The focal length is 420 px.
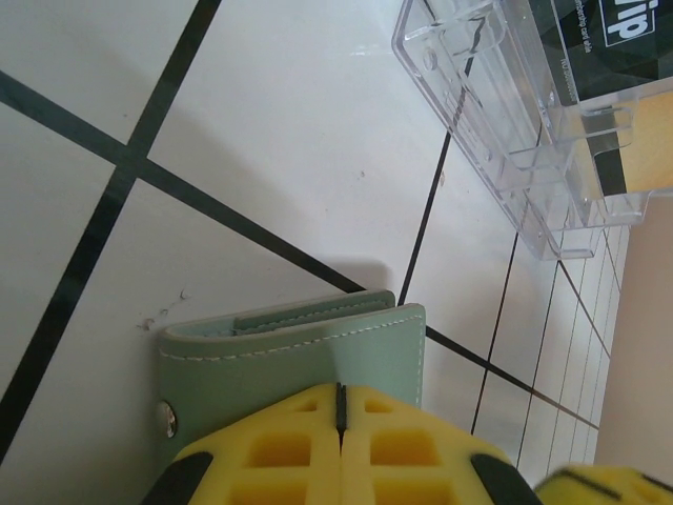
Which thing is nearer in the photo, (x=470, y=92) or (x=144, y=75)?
(x=144, y=75)

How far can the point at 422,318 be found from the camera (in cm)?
11.8

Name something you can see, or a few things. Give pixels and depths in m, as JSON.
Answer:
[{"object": "dark card", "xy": [599, 43], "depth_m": 0.157}]

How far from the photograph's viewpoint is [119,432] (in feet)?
0.25

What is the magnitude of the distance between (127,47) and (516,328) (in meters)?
0.24

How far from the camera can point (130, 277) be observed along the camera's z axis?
7.5cm

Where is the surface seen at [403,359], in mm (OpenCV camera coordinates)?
(19, 28, 113)

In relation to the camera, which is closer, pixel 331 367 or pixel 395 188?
pixel 331 367

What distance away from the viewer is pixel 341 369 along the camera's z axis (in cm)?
9.5

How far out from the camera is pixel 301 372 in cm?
8.7

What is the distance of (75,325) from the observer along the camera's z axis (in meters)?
0.07

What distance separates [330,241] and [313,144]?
2.6 centimetres

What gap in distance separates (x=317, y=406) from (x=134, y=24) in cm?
7.7

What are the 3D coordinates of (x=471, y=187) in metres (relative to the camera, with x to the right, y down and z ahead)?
(0.060, -0.029, 0.182)

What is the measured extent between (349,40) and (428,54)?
4.3 centimetres

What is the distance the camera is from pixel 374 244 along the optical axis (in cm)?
13.1

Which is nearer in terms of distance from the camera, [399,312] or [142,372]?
[142,372]

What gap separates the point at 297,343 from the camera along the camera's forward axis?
86 mm
